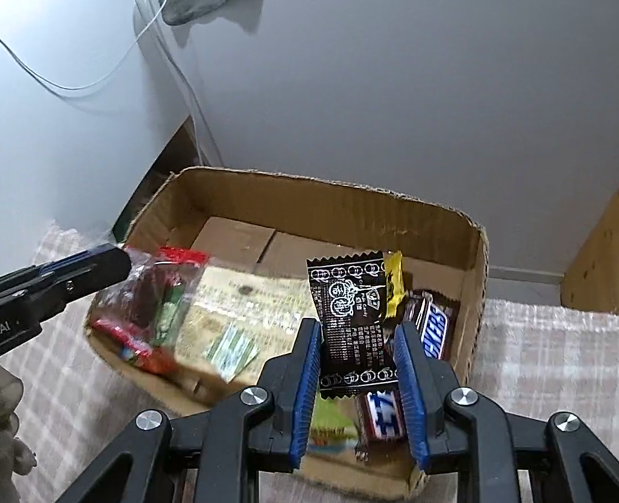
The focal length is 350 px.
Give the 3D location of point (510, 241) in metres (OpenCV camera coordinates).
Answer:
(0.504, -0.024, 0.771)

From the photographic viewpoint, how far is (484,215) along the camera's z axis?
0.727m

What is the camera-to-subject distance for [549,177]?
1.860 ft

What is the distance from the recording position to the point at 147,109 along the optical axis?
618 millimetres

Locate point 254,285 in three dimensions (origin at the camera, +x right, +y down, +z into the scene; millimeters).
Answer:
(-37, 23, 234)

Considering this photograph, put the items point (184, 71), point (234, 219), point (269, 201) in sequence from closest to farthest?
point (269, 201)
point (234, 219)
point (184, 71)

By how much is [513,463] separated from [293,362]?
0.065 metres

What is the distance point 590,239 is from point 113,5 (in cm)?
115.6

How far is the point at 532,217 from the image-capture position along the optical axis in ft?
2.221

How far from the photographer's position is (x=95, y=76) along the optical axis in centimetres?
47.5

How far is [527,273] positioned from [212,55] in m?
0.962

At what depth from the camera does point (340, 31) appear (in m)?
0.478

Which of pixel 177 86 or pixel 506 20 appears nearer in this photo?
pixel 506 20

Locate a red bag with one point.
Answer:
(150, 298)

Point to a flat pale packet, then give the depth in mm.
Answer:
(251, 309), 224 mm

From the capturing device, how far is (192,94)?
2.259 feet

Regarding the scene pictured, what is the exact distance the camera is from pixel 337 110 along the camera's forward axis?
624 millimetres

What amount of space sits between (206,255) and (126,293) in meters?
0.075

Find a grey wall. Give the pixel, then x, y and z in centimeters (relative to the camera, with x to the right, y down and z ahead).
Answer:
[465,84], at (25.1, -27.7, 48.4)

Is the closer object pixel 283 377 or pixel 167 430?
pixel 167 430

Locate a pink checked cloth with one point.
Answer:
(577, 365)
